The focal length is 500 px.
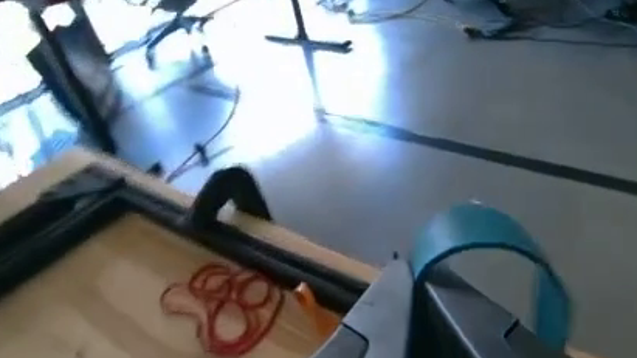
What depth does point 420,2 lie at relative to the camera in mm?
3386

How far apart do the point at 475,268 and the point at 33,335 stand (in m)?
1.28

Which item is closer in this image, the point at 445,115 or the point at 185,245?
the point at 185,245

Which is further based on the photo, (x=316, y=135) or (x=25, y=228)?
(x=316, y=135)

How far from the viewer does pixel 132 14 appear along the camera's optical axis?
3546mm

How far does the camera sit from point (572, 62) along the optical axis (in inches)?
91.01

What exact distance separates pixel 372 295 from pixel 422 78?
8.404ft

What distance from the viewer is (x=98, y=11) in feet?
11.04

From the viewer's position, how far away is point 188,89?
307.6 centimetres

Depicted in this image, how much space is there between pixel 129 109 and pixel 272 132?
1.08 metres

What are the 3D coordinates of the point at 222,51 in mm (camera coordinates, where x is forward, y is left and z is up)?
(3496, 633, 851)

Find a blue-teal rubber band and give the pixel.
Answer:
(487, 265)

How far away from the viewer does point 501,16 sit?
287.1cm

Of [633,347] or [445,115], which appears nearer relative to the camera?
[633,347]

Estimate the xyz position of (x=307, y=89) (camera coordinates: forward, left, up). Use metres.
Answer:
(2.711, 0.049, 0.475)

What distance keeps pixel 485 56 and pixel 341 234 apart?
1429 mm

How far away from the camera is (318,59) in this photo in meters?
3.02

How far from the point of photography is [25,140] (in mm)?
2597
